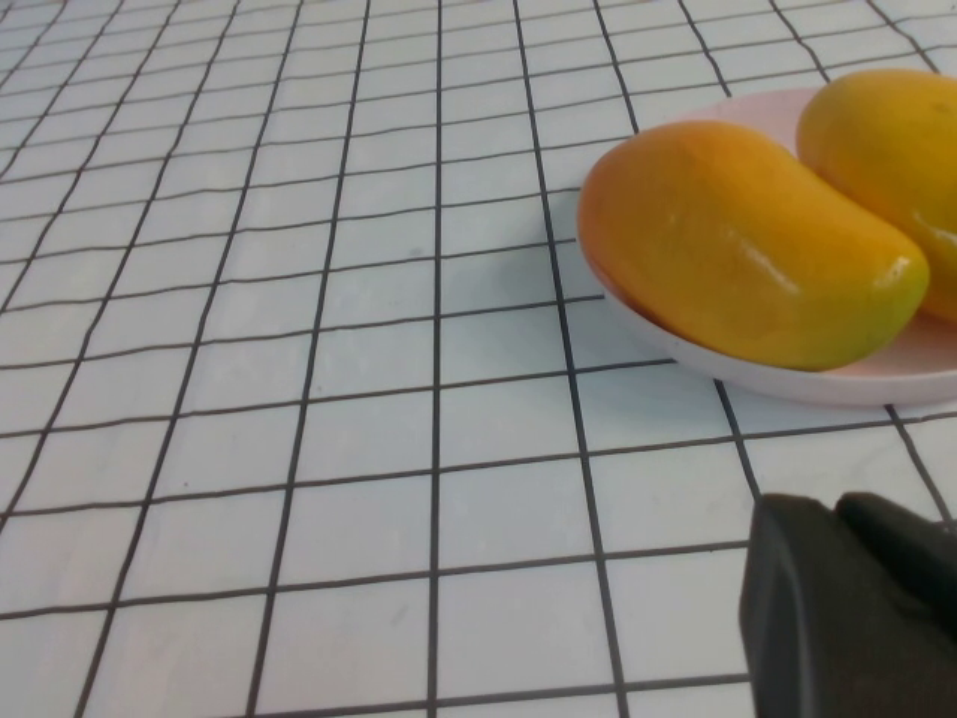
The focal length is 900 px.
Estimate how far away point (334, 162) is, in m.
0.47
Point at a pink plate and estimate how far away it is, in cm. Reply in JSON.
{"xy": [808, 382], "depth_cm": 28.0}
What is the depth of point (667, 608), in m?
0.25
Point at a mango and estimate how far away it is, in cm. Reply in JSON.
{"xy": [740, 240], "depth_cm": 27.6}
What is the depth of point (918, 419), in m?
0.29
